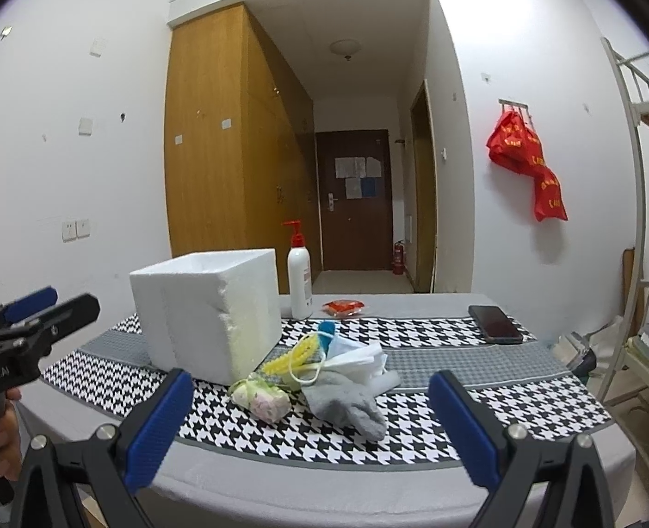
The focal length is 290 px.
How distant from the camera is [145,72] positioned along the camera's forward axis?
1249mm

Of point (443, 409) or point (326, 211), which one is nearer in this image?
point (443, 409)

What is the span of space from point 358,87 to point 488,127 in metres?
2.669

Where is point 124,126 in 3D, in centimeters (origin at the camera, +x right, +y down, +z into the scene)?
(-112.3, -82.8, 118.3)

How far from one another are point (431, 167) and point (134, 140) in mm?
2589

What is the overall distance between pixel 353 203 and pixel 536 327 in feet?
10.019

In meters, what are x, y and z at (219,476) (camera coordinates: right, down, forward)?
(-0.097, 0.197, 0.196)

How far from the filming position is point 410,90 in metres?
2.529

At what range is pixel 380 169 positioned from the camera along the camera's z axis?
12.600ft

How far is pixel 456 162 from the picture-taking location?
1539mm

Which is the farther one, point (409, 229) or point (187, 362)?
point (409, 229)

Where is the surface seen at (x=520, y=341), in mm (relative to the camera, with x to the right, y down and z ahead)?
(350, 127, 400)

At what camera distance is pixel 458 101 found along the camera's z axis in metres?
1.305

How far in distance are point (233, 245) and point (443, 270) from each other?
1465 millimetres

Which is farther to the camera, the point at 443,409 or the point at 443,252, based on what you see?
the point at 443,252

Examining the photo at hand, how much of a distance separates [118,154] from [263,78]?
3.954 feet

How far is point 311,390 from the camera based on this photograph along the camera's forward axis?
0.283m

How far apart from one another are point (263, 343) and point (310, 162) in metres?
3.408

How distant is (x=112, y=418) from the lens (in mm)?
250

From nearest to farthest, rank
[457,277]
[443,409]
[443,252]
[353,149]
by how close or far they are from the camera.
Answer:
[443,409]
[457,277]
[443,252]
[353,149]

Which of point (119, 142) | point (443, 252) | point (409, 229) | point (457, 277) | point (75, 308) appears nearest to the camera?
point (75, 308)

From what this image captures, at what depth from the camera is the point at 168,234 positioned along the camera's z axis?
1.697 meters

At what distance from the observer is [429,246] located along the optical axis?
284.1 centimetres
